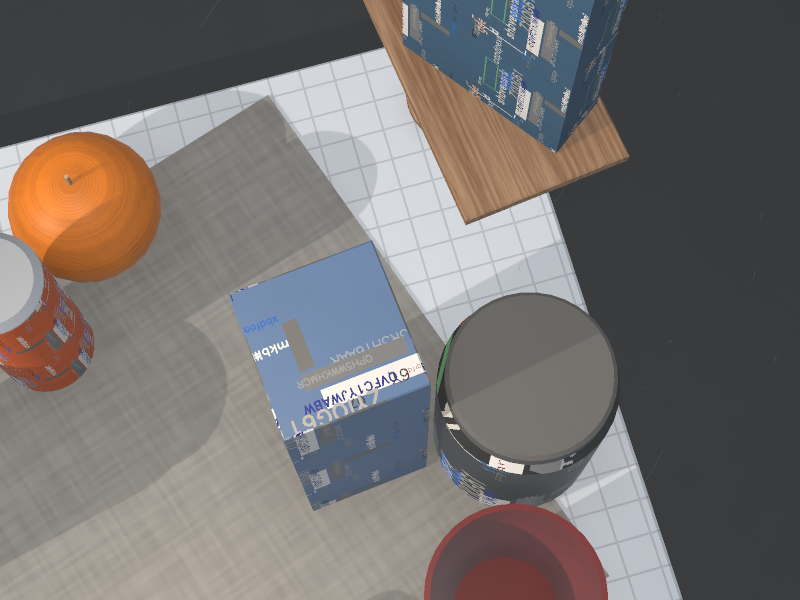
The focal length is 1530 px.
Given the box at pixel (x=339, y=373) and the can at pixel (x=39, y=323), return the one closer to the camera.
the box
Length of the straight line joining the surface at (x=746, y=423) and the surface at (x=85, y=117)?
~88.8 cm
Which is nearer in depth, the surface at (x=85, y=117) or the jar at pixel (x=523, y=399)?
the jar at pixel (x=523, y=399)
